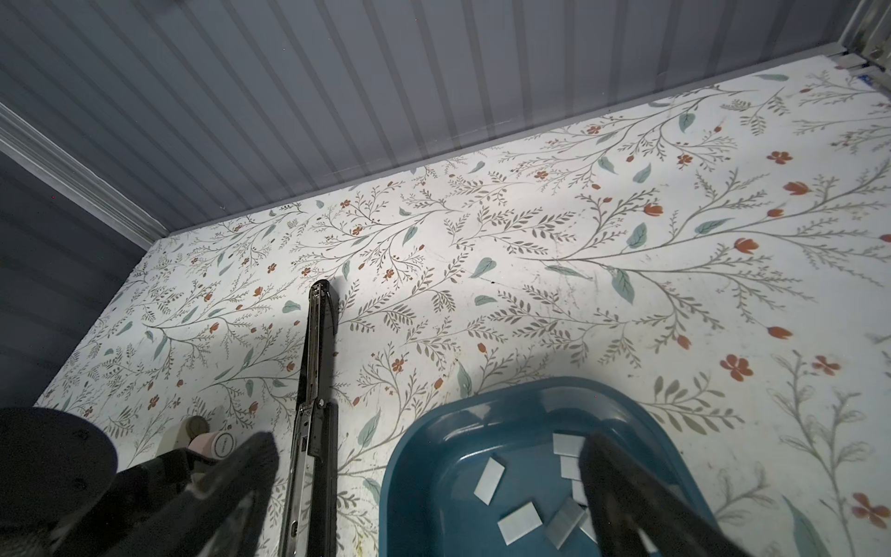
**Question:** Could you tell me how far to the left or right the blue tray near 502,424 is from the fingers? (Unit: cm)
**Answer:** 5.5 centimetres to the right to line up with the blue tray near 502,424.

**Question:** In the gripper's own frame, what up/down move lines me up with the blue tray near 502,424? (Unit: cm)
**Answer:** The gripper's vertical error to the blue tray near 502,424, expressed in its own frame, is 10.8 centimetres down.

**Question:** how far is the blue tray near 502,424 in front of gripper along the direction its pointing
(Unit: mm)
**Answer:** Around 93 millimetres to go.

